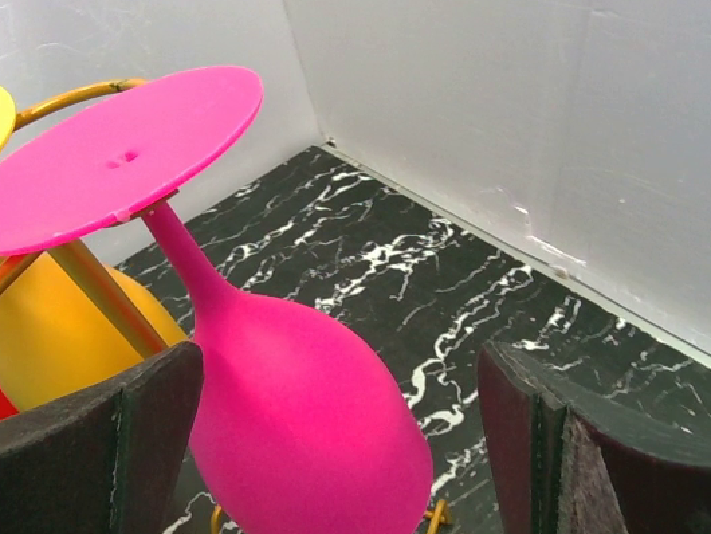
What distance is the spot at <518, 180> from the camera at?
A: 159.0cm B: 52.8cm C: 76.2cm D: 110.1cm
B
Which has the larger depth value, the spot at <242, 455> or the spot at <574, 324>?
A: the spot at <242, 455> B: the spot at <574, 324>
B
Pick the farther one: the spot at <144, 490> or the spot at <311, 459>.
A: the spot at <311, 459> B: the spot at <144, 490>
A
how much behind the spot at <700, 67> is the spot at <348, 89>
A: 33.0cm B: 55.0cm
A
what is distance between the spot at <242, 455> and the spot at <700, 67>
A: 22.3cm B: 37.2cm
B
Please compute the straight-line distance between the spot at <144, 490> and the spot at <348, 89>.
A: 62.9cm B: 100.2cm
A
